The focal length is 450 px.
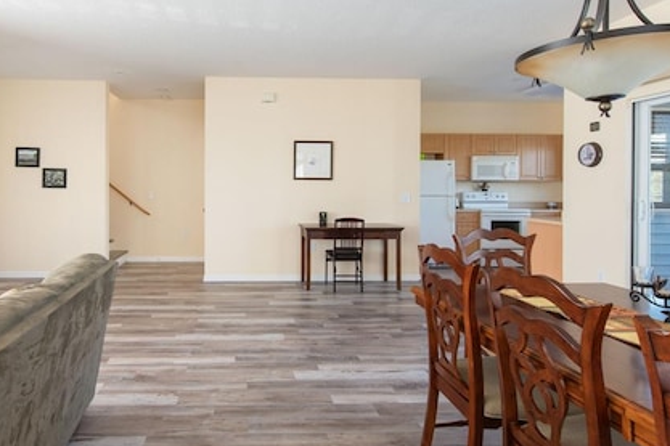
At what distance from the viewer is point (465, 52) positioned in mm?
4803

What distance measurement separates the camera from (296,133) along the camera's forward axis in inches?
229

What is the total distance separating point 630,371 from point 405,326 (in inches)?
112

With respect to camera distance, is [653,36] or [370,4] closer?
[653,36]

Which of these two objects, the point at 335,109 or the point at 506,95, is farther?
the point at 506,95

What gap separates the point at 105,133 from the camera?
18.2 feet

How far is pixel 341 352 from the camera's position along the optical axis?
11.9ft

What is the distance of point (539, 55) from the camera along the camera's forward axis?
6.10ft

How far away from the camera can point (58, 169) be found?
5.46 m

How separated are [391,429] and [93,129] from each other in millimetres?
5109

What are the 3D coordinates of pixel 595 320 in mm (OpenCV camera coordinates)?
(608, 226, 1229)

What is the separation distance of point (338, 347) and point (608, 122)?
3291 millimetres

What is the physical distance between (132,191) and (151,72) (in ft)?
8.29

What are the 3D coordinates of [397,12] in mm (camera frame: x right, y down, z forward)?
(472, -1671, 3564)

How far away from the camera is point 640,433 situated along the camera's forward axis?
4.24ft

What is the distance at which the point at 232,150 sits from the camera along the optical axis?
5.64 metres

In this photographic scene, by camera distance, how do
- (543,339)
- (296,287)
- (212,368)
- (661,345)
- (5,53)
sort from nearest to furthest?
(661,345), (543,339), (212,368), (5,53), (296,287)

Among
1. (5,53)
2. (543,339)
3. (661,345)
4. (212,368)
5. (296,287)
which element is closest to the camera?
(661,345)

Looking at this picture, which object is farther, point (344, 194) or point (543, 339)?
point (344, 194)

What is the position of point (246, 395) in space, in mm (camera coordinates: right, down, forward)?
(-556, 1039, 2787)

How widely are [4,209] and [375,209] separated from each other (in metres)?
4.91

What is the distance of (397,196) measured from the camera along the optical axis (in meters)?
6.16

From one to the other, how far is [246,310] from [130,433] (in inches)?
90.8
